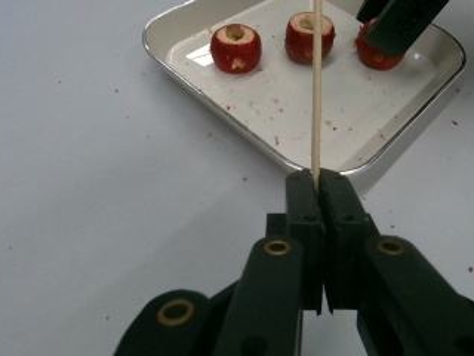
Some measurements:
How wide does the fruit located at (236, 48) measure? My estimate is 2.8cm.
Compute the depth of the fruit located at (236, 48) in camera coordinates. The camera is 17.5cm from the fruit located at (236, 48).
